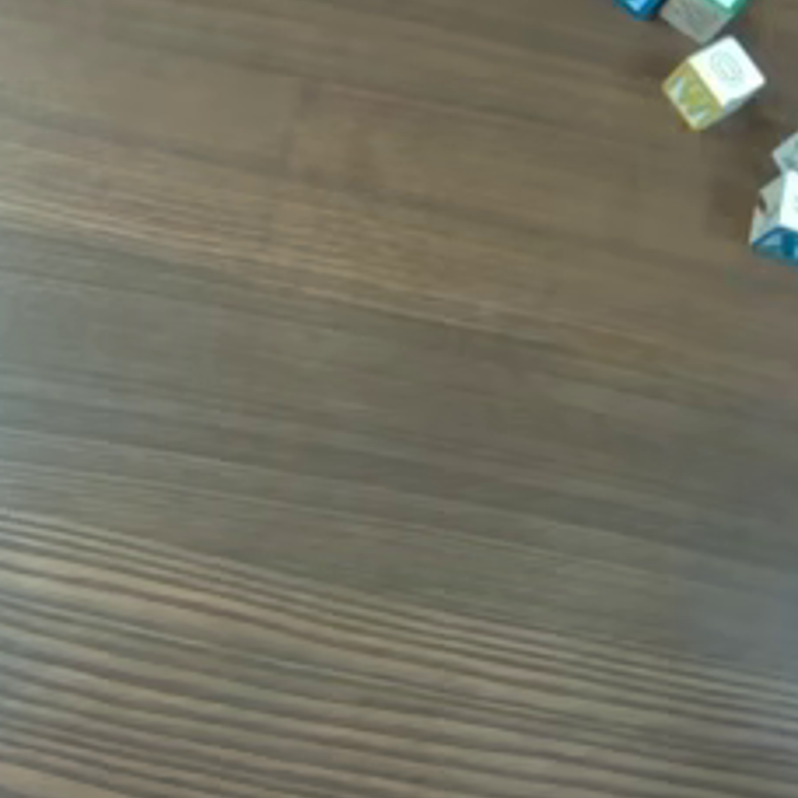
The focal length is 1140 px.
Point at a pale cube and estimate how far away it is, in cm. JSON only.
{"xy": [719, 78], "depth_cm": 55.1}
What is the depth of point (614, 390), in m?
0.518
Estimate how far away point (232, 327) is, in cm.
49.5
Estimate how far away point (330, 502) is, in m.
0.477
